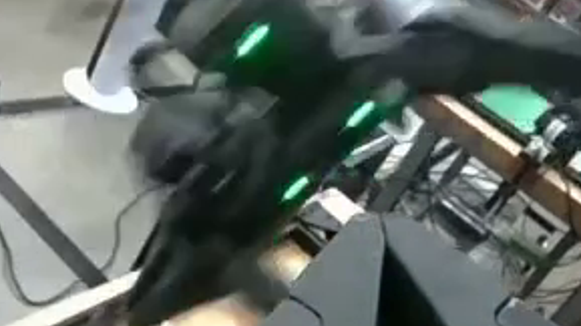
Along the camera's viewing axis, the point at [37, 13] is 3.13 m out.
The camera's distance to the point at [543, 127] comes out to 1.71 m.
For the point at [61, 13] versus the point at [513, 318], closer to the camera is the point at [513, 318].
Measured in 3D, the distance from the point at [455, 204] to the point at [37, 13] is 2.16 m.
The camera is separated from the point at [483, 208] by 3.02 m.
